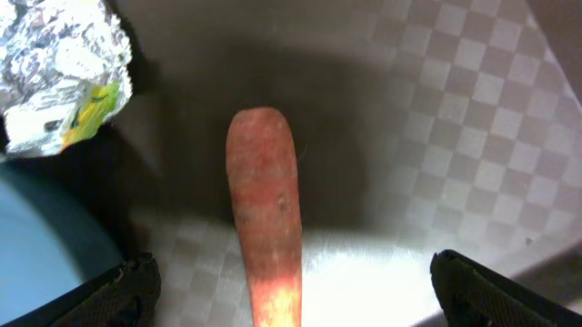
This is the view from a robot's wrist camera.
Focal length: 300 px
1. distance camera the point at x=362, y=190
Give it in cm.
13.8
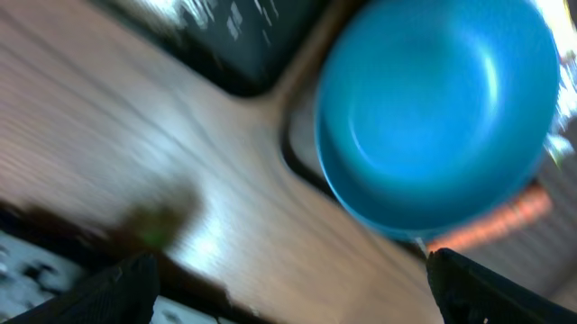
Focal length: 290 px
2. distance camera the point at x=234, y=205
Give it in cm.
27.3
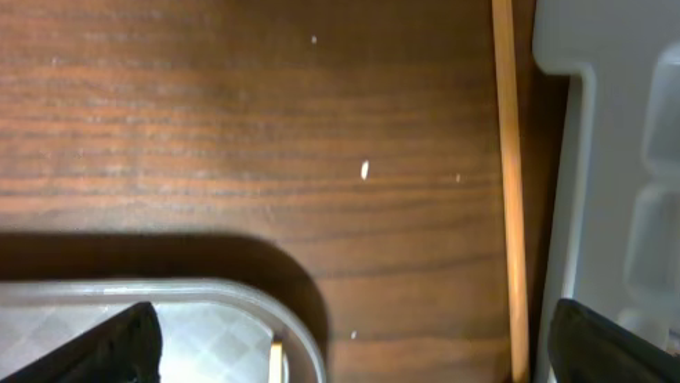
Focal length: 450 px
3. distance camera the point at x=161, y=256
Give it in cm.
16.9
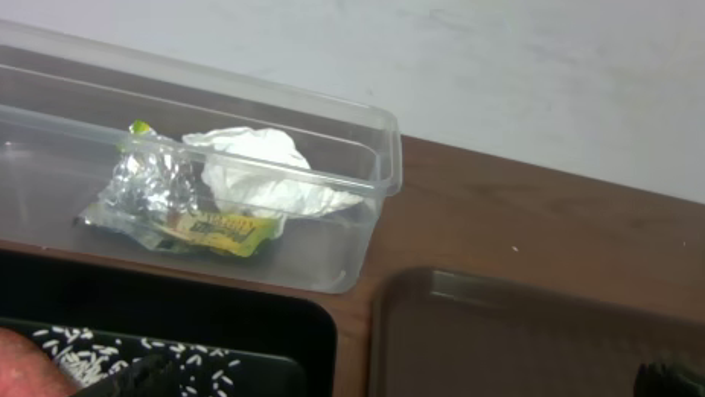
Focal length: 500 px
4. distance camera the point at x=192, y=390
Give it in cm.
26.5
